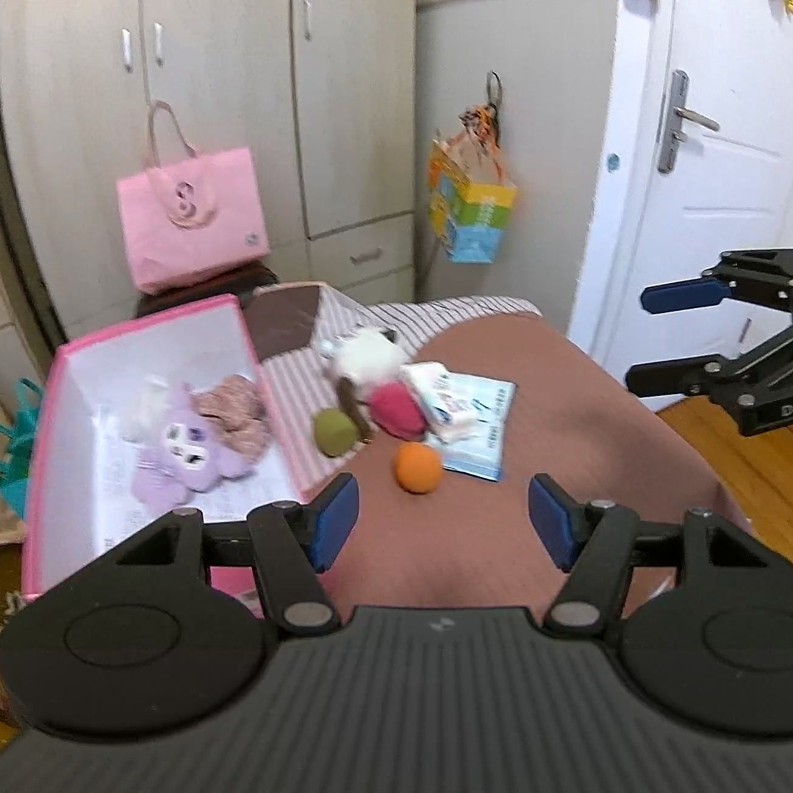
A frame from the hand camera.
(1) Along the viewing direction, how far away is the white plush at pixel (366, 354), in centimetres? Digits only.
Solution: 43.8
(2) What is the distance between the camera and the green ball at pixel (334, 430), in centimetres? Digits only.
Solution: 39.4
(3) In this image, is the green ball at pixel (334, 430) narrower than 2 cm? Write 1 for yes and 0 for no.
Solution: 0
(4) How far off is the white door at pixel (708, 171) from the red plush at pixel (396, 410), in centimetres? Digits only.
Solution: 90.8
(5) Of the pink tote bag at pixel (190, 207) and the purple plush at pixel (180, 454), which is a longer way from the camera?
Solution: pink tote bag
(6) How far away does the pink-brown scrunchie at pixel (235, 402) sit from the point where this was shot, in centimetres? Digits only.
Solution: 39.9
